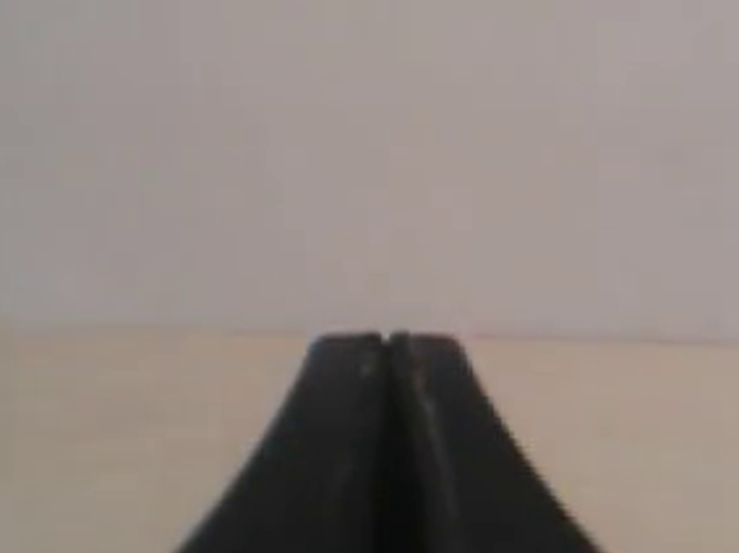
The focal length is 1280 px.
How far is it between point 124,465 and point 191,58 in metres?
0.226

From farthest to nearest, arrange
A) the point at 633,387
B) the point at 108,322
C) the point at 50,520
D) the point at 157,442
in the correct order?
the point at 108,322, the point at 633,387, the point at 157,442, the point at 50,520

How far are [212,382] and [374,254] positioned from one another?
122 mm

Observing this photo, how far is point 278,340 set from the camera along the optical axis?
808 millimetres

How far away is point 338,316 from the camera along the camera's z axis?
2.673 feet

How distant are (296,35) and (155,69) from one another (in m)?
0.086

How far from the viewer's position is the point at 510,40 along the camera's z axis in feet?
2.344

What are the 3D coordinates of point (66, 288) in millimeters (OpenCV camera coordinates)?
(-189, 6, 814)

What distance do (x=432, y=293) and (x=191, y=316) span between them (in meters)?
0.152

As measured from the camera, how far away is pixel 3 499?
2.211 ft

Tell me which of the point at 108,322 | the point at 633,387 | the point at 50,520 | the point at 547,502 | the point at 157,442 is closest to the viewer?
the point at 547,502

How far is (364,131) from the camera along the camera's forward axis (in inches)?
29.46

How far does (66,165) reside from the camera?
0.770m

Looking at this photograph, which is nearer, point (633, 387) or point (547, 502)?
point (547, 502)

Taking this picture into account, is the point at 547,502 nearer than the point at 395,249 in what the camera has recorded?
Yes

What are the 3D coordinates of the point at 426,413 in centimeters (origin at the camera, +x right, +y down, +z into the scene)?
(0.4, 1.0, 10.1)

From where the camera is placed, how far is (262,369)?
0.781 metres

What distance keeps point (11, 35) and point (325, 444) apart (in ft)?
2.239

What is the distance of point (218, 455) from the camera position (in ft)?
2.312

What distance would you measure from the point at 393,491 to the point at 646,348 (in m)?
0.722

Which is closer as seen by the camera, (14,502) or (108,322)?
(14,502)

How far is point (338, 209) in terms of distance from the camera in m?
0.776

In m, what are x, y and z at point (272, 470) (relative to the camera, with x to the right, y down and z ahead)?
(-0.007, 0.013, 0.093)
